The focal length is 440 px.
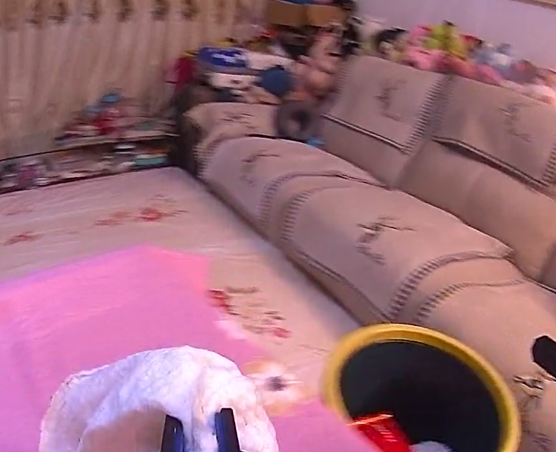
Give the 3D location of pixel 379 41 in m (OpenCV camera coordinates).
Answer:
(0.559, -0.978, 2.130)

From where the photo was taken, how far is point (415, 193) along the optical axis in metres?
1.744

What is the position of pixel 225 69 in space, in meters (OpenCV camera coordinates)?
(-0.245, -0.846, 2.242)

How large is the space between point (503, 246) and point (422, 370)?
1039 mm

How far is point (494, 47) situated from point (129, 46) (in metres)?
2.031

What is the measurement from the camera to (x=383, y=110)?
1.965 m

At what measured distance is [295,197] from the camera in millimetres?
1581

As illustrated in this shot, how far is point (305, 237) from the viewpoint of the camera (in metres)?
1.488

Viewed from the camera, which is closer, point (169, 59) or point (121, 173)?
point (121, 173)

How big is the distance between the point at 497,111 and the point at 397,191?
0.533 metres

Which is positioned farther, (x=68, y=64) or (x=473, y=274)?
(x=68, y=64)

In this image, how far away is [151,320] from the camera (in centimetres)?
40.2

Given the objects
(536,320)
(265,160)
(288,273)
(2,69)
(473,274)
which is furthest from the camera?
(2,69)

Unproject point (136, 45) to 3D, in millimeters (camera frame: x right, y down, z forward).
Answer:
(-817, -1171, 2508)

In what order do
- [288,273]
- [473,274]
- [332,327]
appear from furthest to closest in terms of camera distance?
[288,273] > [332,327] > [473,274]

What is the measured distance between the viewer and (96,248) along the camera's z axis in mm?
1570

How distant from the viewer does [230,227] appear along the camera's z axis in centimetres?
183.8

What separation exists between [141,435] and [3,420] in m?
0.255

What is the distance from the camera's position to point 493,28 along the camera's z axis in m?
1.664

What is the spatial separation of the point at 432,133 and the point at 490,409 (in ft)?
4.931

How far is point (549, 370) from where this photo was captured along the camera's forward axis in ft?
0.744

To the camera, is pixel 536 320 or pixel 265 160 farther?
pixel 265 160

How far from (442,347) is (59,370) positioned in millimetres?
445
